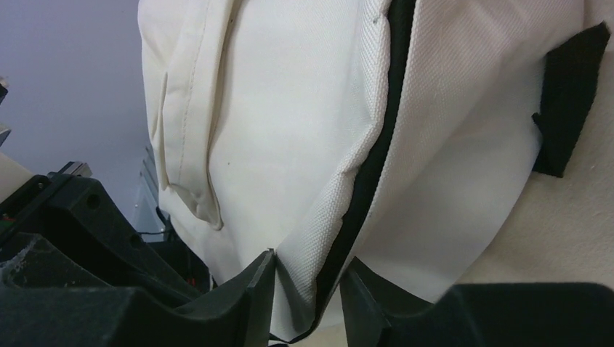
Say how far the spot at column 263, row 104 is from the spot at column 599, row 160. Measure in centimeters. Round it. Tell me briefly.
Answer:
About 18 cm.
Work out which of the spot at column 599, row 160 and the spot at column 474, row 38 is closer to the camera. Tell me briefly.
Answer:
the spot at column 474, row 38
Tell me the distance between the camera and the spot at column 429, row 89. Measure in centimeters. Round it. Tell me briefly.
Answer:
9 cm or so.
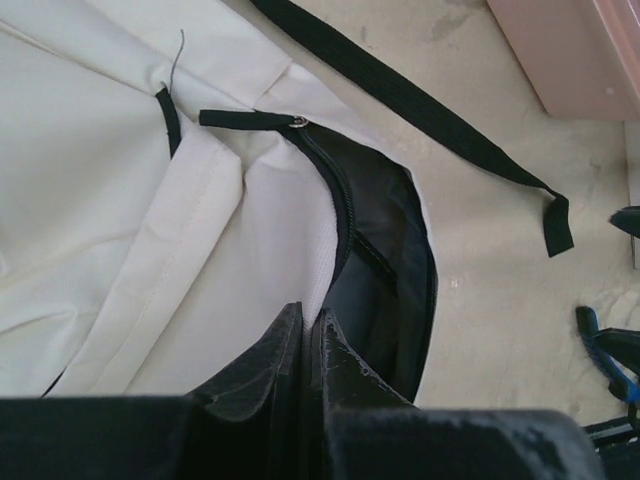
Say how far the spot at column 6, row 215 is from the spot at column 434, row 205. Measure in centimeters. Round it. Tell me briefly.
Answer:
About 29 cm.
Work out which of the spot at column 246, row 323 and the spot at column 305, row 138 is closer to the camera. Tell me briefly.
Answer:
the spot at column 305, row 138
Tell me the distance between the camera and the spot at column 6, row 215. Measure in centimeters. Round it. Tell me briefly.
Answer:
26 cm or so.
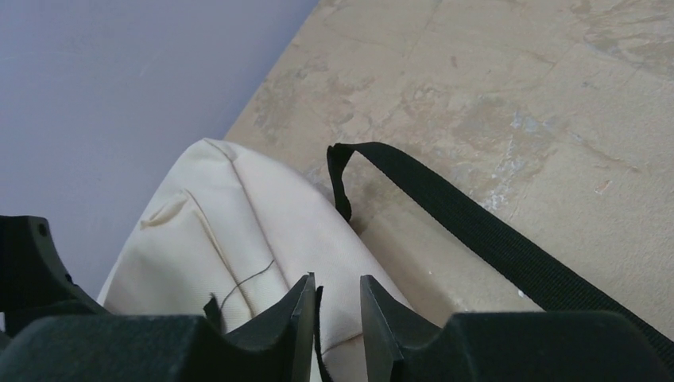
Say how far the spot at column 304, row 189 is from the spot at column 265, row 326. Measure in centimeters. Round it. Tell me briefly.
Answer:
About 15 cm.
Work out which of the spot at column 101, row 95 and the spot at column 265, row 326 is closer to the camera. Tell me briefly.
Answer:
the spot at column 265, row 326
Tell me the distance between the camera and the spot at column 2, row 107. Measure in centimeters. Round it. Tell me briefly.
Answer:
37 cm or so.
